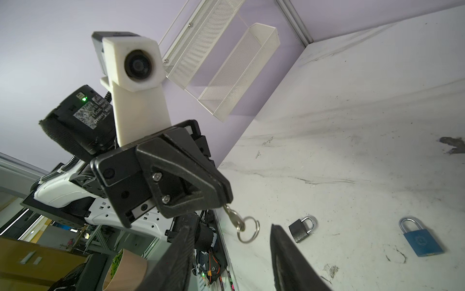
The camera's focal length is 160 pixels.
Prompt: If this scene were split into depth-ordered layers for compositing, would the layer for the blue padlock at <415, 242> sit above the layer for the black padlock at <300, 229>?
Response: yes

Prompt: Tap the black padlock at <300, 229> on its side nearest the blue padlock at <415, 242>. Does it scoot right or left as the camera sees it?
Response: left

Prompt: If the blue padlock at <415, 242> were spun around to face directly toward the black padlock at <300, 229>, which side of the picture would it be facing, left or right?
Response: left

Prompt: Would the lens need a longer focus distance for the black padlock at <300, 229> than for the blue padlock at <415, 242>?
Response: yes

